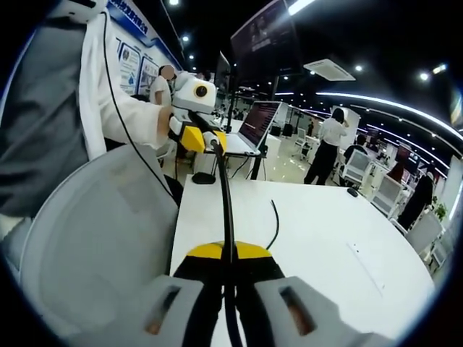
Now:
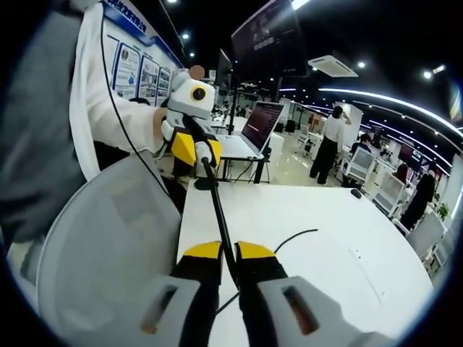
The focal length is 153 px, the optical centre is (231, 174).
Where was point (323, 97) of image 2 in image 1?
[320, 102]
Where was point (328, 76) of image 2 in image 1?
[325, 80]
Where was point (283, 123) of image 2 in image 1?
[280, 127]
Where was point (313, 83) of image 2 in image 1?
[311, 87]
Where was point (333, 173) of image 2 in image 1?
[330, 177]
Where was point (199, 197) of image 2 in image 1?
[196, 191]
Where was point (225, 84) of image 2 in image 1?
[223, 86]
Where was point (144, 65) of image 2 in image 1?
[144, 66]
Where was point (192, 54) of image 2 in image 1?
[191, 57]
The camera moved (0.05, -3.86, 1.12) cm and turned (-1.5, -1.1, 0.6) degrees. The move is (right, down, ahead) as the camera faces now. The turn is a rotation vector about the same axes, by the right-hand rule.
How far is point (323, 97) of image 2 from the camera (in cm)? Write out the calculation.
In image 1: (320, 102)
Lens distortion: too large to triangulate
Depth ≈ 457.2 cm
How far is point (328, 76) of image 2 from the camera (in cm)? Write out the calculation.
In image 1: (325, 80)
Lens distortion: too large to triangulate
Depth ≈ 327.4 cm
